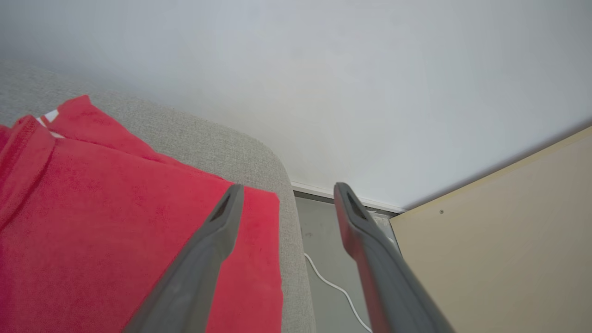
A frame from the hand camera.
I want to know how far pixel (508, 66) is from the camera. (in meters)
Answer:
0.382
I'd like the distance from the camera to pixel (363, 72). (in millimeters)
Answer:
369
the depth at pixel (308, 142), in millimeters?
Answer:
480
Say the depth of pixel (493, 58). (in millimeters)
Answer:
368
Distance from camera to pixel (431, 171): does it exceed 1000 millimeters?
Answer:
No
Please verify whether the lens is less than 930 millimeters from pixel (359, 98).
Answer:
Yes
